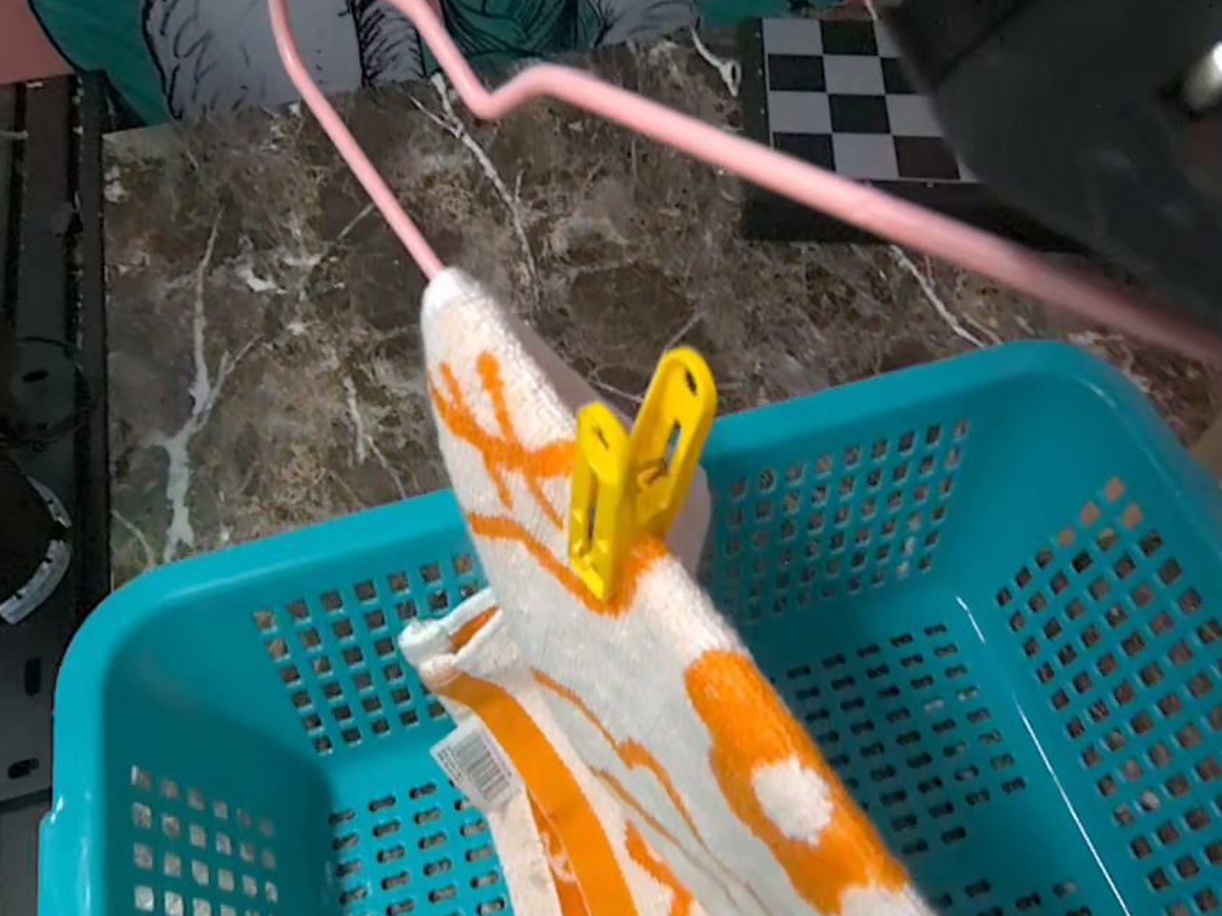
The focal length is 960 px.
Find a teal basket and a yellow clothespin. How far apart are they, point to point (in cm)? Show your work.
Teal basket: pixel (1055, 661), depth ≈ 35.3 cm
Yellow clothespin: pixel (636, 477), depth ≈ 17.2 cm
Difference across the image ≈ 17.0 cm
Depth difference = 35.3 − 17.2 = 18.1 cm
Total distance = √(difference across the image² + depth difference²) = √(17.0² + 18.1²) = 24.8 cm
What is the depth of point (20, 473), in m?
0.374
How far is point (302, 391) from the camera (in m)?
0.453
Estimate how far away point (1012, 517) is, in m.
0.360
